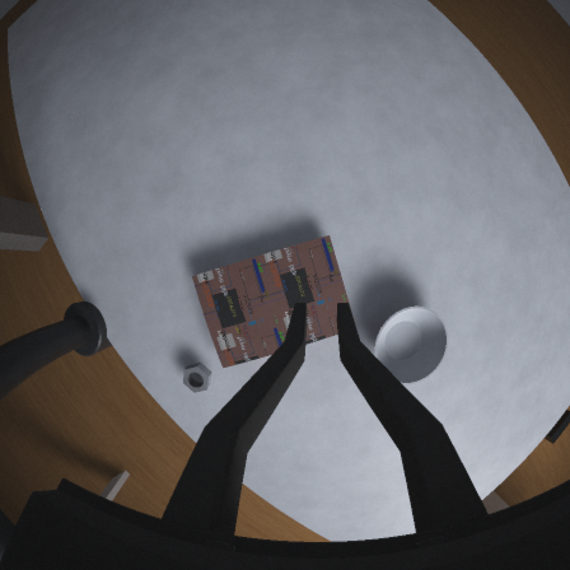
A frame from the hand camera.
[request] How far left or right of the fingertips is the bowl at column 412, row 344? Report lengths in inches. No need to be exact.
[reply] For the bowl at column 412, row 344: 6 inches right.
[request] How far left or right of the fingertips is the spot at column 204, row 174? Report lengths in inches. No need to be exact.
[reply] For the spot at column 204, row 174: 7 inches left.
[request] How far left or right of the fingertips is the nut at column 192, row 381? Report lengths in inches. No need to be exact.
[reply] For the nut at column 192, row 381: 8 inches left.
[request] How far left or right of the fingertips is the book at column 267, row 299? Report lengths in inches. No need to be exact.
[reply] For the book at column 267, row 299: 3 inches left.
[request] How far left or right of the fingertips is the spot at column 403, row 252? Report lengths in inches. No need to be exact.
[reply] For the spot at column 403, row 252: 5 inches right.
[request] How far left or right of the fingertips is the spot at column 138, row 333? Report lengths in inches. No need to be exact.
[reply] For the spot at column 138, row 333: 11 inches left.
